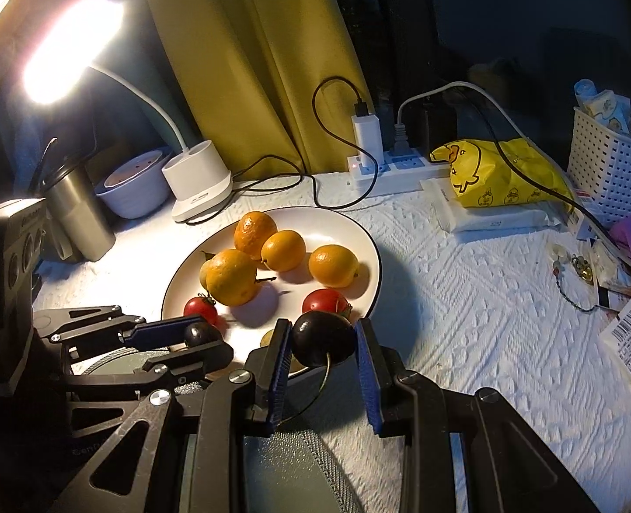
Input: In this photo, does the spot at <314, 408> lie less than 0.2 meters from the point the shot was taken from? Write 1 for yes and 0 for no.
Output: 1
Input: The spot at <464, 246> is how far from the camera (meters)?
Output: 0.212
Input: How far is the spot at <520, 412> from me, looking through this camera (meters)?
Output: 0.103
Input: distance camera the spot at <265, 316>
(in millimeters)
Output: 198
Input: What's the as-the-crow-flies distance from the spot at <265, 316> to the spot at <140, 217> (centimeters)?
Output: 35.5
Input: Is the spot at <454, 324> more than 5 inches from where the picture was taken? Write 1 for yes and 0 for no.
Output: 1
